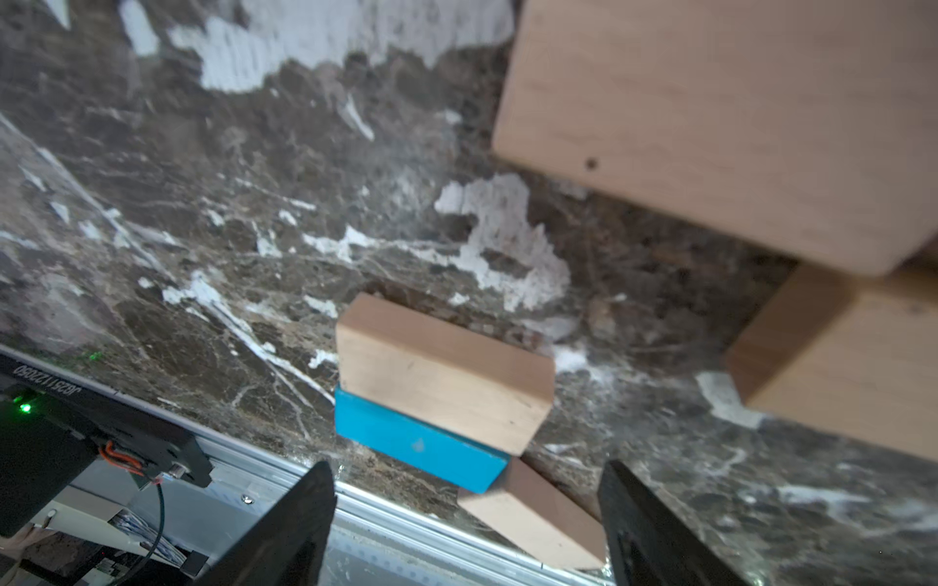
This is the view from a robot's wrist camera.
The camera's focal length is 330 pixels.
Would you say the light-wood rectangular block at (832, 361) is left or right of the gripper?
Right.
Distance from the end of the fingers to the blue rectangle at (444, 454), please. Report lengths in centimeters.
1.9 centimeters.
